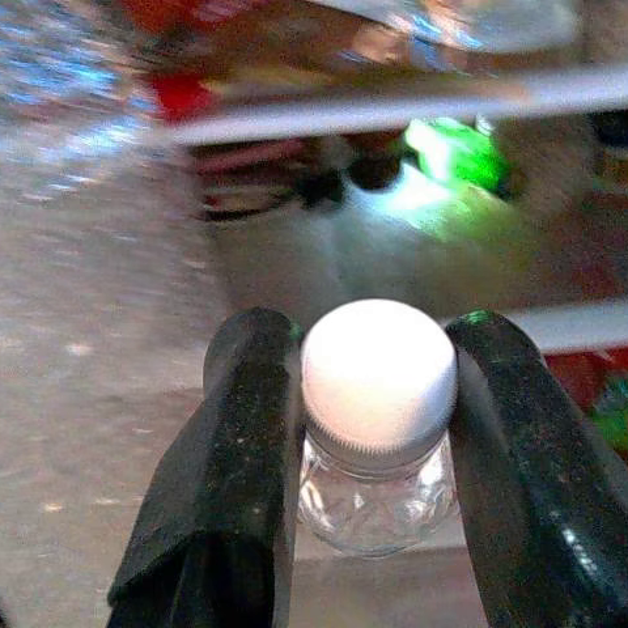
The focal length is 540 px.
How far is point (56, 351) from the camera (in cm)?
19.1
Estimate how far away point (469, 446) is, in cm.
7.9
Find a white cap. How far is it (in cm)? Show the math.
Pixel: (378, 360)
Edge pixels: (379, 300), (379, 470)
Apparent span = 470 - 300 = 170 px
Actual span ≈ 2.8 cm
Distance = focal length × actual span / apparent span = 540 × 2.8 / 170 = 8.9 cm
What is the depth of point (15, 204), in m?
0.174
